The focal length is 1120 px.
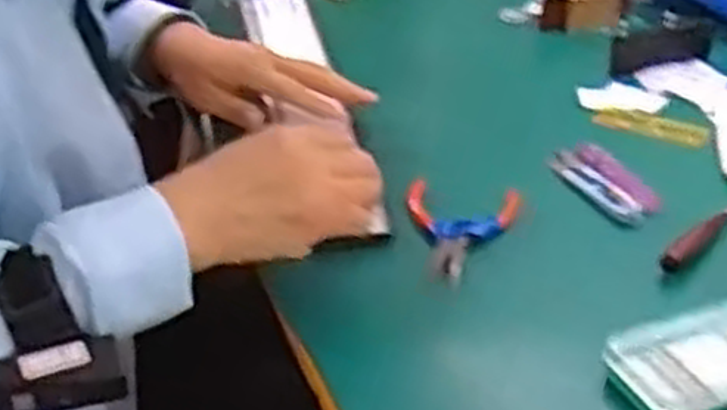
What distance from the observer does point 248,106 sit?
2.880ft

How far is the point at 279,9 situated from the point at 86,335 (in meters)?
0.531

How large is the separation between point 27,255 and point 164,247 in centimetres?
7.7

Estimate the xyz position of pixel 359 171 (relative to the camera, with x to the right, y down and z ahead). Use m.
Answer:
(-0.003, -0.020, 0.660)

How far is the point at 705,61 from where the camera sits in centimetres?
94.4

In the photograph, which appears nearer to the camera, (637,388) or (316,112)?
(637,388)

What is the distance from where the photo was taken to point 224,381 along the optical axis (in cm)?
84.3

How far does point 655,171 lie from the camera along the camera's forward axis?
803 millimetres

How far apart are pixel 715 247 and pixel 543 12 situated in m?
0.362

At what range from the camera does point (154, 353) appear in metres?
0.838

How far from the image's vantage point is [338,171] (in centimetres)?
65.2

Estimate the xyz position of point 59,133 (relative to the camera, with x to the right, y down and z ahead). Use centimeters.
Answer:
(-19.7, -4.6, 71.4)

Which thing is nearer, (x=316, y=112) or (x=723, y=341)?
(x=723, y=341)

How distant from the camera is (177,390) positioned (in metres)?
0.842

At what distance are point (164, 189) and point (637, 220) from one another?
1.025 feet

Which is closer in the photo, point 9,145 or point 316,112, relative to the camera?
point 9,145

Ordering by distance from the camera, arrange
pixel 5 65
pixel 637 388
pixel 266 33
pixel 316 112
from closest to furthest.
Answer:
1. pixel 637 388
2. pixel 5 65
3. pixel 316 112
4. pixel 266 33

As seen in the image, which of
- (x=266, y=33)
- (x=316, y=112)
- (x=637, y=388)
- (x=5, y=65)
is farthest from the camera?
(x=266, y=33)

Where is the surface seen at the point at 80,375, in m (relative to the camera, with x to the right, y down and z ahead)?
(-0.151, 0.091, 0.590)

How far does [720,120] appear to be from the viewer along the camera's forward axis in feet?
2.790

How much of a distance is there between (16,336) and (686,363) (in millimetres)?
359

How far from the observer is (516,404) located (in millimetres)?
758

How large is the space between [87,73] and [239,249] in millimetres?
208
